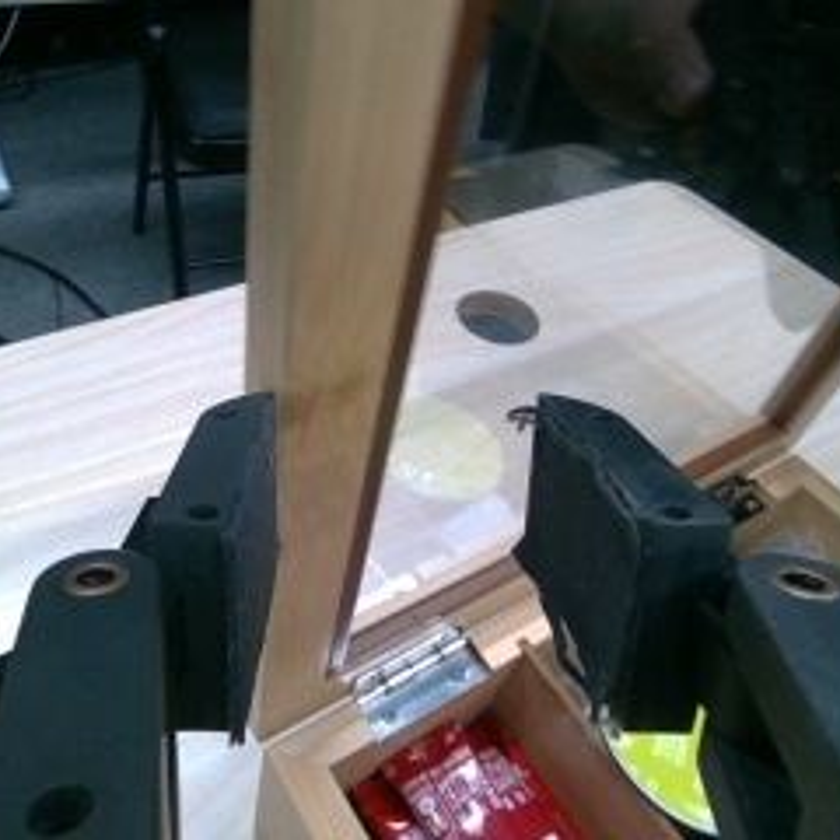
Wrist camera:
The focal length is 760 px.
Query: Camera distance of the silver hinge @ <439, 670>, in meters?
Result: Looks like 0.212 meters.
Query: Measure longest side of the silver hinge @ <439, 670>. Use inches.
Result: I'd put the silver hinge @ <439, 670> at 1.4 inches.
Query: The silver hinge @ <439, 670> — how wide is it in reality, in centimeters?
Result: 1.7 centimeters or so.
